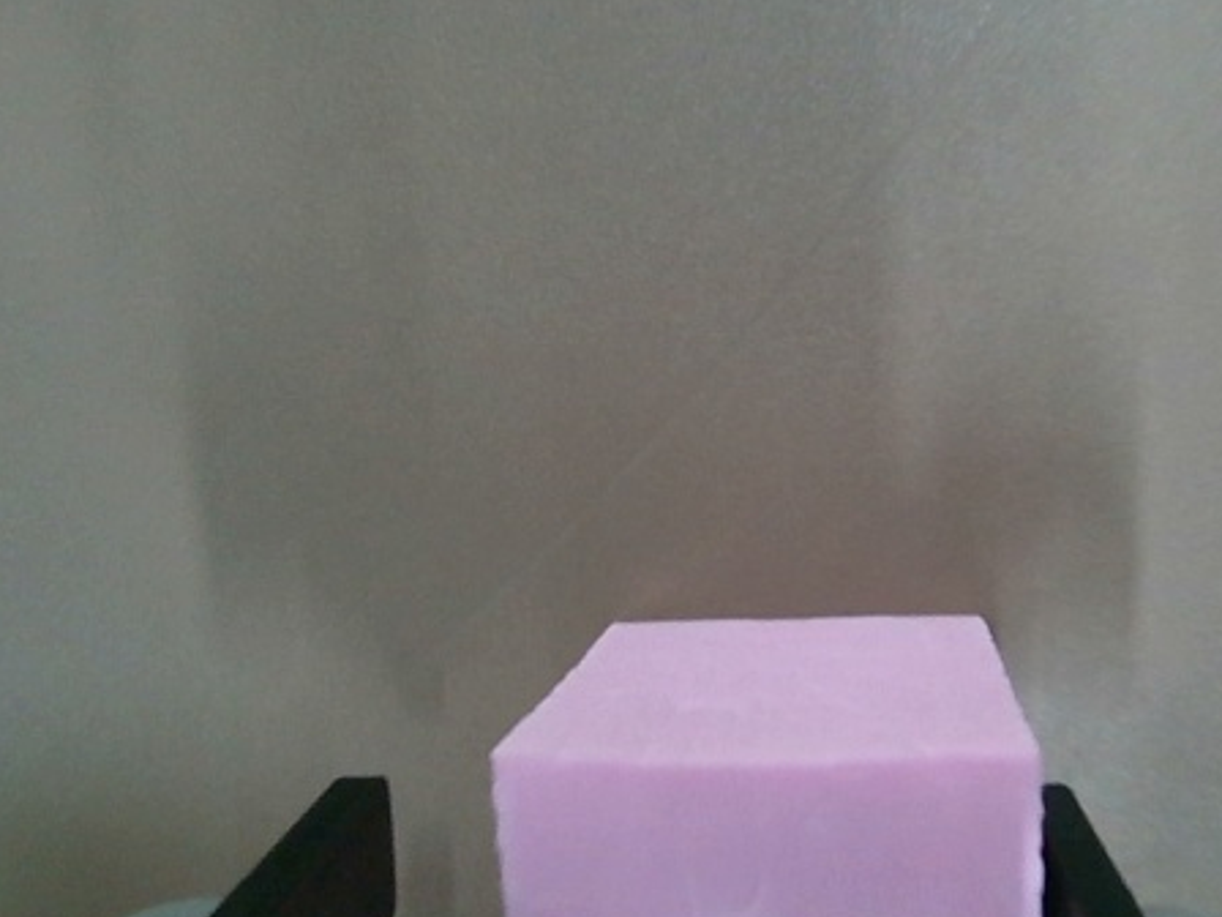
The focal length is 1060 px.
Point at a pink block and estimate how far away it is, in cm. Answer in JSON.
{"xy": [770, 825], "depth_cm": 11.8}
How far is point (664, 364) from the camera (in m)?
0.175
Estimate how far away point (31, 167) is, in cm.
18.0
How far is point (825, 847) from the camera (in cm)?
11.8
